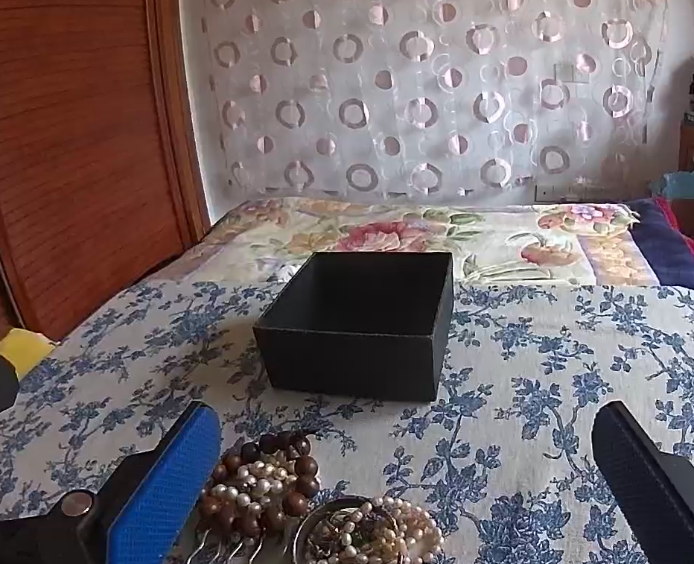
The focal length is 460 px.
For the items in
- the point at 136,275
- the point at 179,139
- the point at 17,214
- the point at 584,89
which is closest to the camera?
the point at 17,214

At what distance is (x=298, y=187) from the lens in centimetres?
236.6

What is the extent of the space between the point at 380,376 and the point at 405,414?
0.032m

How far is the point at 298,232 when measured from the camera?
1436mm

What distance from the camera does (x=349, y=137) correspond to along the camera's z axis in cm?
218.6

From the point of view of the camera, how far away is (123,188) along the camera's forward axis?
119.4 centimetres

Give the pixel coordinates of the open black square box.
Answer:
(360, 325)

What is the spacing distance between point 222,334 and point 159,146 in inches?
44.71

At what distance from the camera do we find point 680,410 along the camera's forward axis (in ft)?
0.809

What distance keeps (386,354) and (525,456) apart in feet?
0.367

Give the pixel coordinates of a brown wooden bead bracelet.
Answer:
(259, 484)

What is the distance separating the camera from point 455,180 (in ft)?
7.084

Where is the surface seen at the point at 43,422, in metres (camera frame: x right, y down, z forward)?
(-0.278, 0.123, 0.334)

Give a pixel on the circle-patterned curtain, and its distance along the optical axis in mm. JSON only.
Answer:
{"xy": [424, 52], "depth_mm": 1910}

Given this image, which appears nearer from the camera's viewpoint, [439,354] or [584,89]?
[439,354]

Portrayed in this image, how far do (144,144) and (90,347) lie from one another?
102.3cm

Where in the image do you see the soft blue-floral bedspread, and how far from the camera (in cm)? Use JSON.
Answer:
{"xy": [558, 411], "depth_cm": 27.9}

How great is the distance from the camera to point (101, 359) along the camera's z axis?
418 millimetres

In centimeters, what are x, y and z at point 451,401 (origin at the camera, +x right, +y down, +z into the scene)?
(7.2, 8.4, 30.9)

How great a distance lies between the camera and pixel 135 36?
1.140 m

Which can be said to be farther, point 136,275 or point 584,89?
point 584,89
